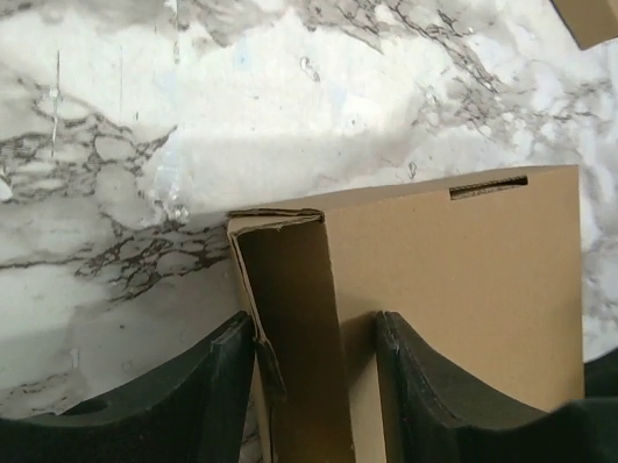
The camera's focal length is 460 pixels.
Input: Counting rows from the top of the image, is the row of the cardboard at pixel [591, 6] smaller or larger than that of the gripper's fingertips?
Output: The row number is smaller for the cardboard at pixel [591, 6].
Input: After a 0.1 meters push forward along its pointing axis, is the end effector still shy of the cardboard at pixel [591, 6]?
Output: Yes.
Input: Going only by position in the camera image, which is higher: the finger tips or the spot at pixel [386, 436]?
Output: In the camera image, the finger tips appear higher than the spot at pixel [386, 436].
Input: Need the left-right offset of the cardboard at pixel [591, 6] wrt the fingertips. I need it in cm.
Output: Roughly 20 centimeters to the right.
